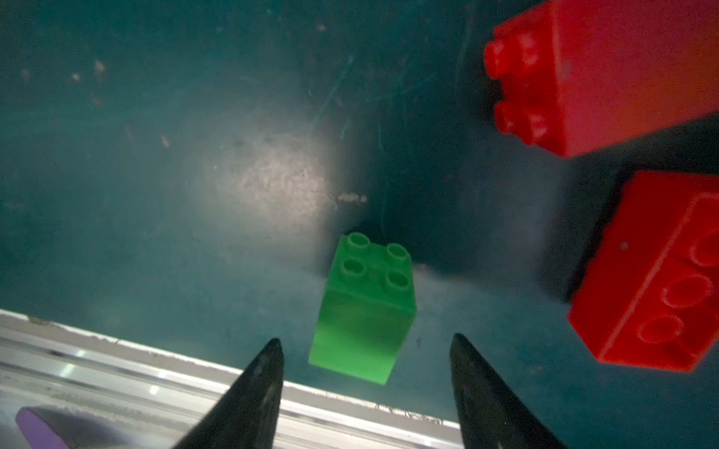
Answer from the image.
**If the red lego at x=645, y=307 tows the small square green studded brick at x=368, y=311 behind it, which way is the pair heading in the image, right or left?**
right

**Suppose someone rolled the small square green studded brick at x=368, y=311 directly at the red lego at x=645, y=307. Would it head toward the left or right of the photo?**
right

